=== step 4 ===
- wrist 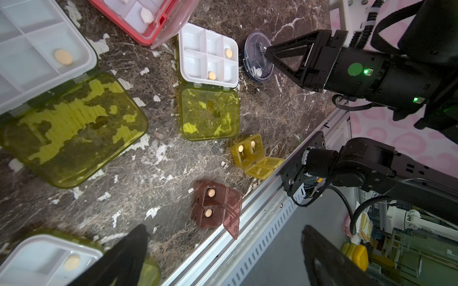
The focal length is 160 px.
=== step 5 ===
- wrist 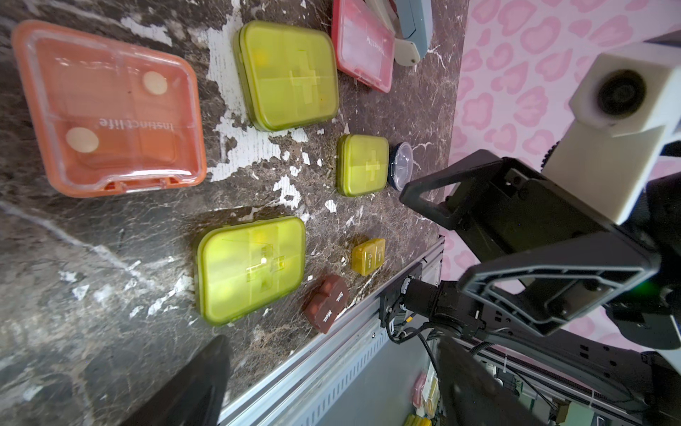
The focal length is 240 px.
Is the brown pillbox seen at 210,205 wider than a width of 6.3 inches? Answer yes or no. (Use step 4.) no
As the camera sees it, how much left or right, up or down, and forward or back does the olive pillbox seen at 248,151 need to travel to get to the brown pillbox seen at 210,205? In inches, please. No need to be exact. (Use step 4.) left by 2 inches / down by 3 inches / back by 2 inches
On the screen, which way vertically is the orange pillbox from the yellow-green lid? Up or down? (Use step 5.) up
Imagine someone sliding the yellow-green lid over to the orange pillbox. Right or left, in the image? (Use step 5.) left
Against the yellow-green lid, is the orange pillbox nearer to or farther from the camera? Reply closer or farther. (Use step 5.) closer
